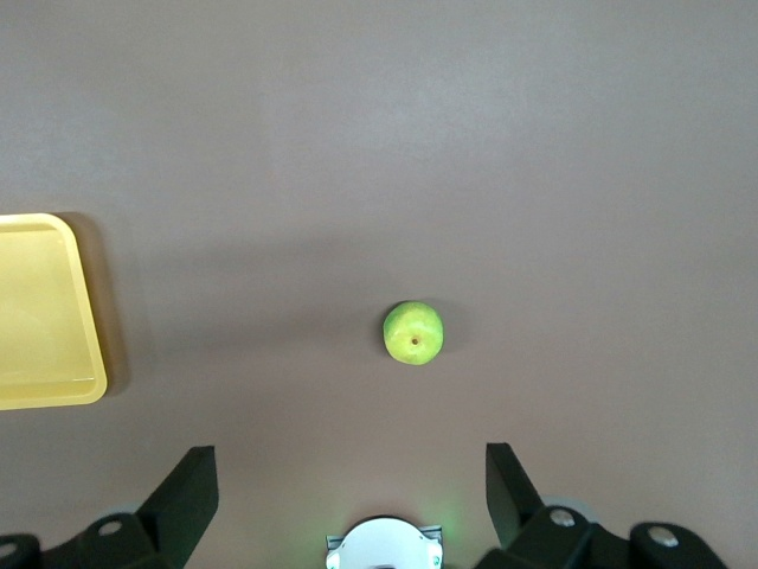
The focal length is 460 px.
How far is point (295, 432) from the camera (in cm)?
68.9
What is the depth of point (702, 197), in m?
0.613
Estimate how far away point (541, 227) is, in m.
0.618
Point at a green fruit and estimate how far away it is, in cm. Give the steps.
Pixel: (415, 331)
Edges: (413, 301), (413, 364)
Size in the image = 364 - 301 = 63 px
True size: about 8.2 cm
Depth = focal length * true size / size in the image = 460 * 8.2 / 63 = 59.9 cm
